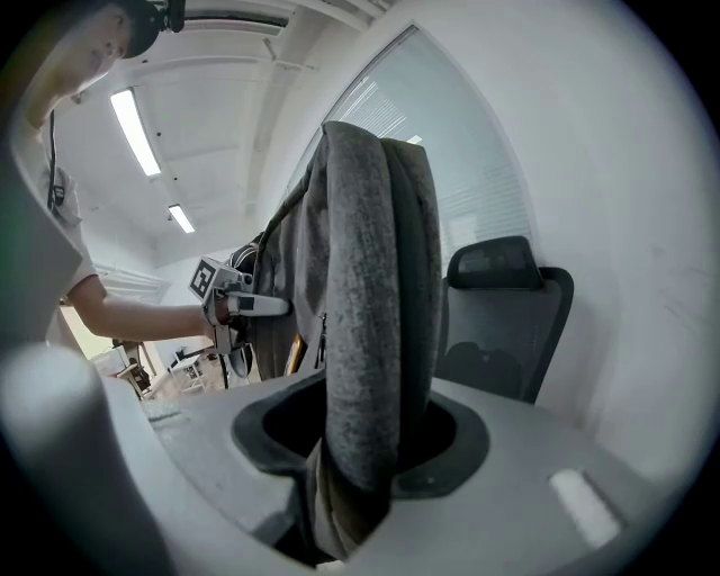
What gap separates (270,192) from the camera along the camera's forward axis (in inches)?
102.95

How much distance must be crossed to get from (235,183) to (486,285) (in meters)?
4.29

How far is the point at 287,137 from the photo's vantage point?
65.54 inches

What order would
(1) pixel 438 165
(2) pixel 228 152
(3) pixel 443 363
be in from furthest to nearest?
(2) pixel 228 152 → (1) pixel 438 165 → (3) pixel 443 363

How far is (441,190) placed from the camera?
678 mm

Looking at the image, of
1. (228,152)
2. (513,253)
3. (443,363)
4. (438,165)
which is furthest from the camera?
(228,152)

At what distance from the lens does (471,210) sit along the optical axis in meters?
0.61

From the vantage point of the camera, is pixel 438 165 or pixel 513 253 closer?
pixel 513 253

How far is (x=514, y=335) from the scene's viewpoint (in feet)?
1.38

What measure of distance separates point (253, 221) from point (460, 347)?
5393 mm

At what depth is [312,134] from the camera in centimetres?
129.8

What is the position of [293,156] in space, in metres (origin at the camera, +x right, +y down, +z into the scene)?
(-0.831, -1.616, 1.691)

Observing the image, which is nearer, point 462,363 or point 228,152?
point 462,363

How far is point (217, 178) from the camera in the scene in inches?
92.05

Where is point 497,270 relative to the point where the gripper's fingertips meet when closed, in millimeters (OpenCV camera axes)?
(467, -115, 374)

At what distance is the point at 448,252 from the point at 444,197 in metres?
0.26

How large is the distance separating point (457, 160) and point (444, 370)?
85.0 centimetres

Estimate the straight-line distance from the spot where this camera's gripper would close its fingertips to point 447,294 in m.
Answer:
0.70

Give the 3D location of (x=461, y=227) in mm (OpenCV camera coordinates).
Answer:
(445, -270, 664)

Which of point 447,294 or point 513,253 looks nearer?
point 513,253

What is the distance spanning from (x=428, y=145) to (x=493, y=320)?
82.0 centimetres

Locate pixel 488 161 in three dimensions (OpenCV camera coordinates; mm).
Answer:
(506, -506, 483)

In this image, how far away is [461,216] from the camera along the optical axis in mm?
649

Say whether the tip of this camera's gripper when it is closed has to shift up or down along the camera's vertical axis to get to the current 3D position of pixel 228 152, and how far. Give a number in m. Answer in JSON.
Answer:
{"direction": "up", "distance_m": 2.318}

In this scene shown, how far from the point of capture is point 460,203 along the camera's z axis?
0.63 meters

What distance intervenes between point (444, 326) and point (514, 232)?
463 millimetres
